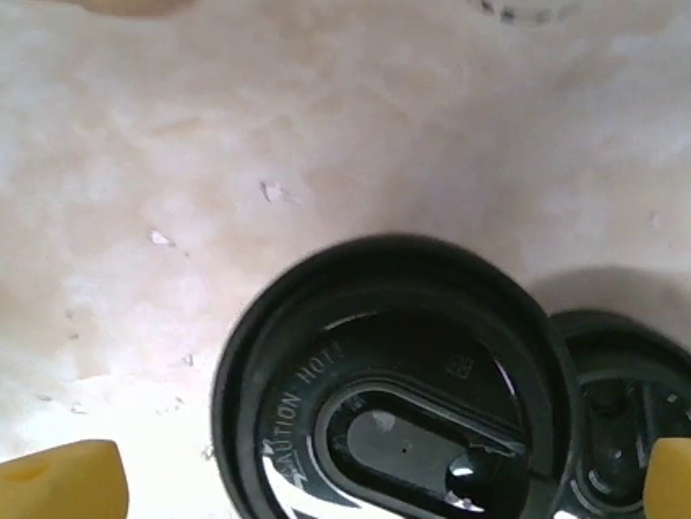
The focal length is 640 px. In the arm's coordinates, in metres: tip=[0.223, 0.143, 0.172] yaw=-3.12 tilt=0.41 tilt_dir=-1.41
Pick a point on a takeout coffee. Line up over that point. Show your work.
Takeout coffee: pixel (391, 411)
Where the gripper would land: (398, 382)
Error right in the picture ≈ -0.001 m
Error up in the picture ≈ -0.007 m
Picture right, in the arm's axes = (cos(yaw), sin(yaw)) = (cos(-3.12), sin(-3.12)) = (-1.000, -0.022)
Picture up, in the arm's axes = (-sin(yaw), cos(yaw)) = (0.022, -1.000)
Move = error right × picture right + error up × picture up = -0.001 × (-1.000, -0.022) + (-0.007) × (0.022, -1.000) = (0.001, 0.007) m
Target = tip + move = (0.223, 0.143) + (0.001, 0.007) = (0.224, 0.150) m
Length of the move = √(0.001² + 0.007²) = 0.007 m
Lined up before the move (within 0.02 m)? 0.007 < 0.02, so yes
